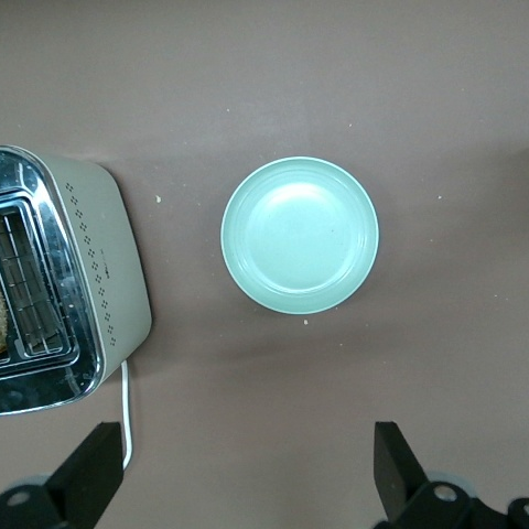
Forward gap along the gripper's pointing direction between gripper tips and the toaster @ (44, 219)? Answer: About 22.1 cm
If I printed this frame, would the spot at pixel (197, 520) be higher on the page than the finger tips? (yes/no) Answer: No
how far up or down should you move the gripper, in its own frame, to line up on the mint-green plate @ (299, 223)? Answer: Up 8.7 cm
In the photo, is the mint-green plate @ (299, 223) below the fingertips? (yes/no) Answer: No
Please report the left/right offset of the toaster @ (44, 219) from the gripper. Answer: Left 19.6 cm
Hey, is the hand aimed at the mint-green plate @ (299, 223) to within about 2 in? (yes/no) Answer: No
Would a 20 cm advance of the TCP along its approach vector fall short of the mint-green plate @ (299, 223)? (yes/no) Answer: Yes
